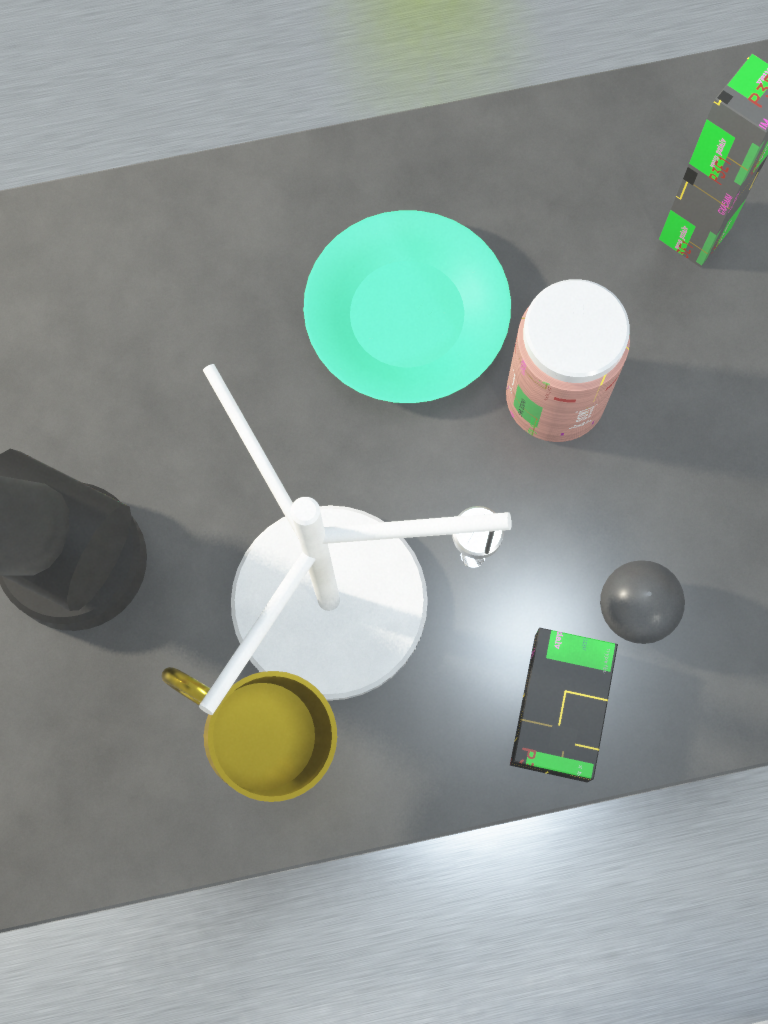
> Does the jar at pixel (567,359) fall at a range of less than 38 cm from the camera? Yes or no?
No.
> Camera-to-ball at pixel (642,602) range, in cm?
Approximately 92.9 cm.
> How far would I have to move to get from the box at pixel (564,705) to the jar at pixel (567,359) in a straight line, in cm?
They're about 22.9 cm apart.
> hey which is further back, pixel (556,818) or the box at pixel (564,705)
My answer is pixel (556,818).
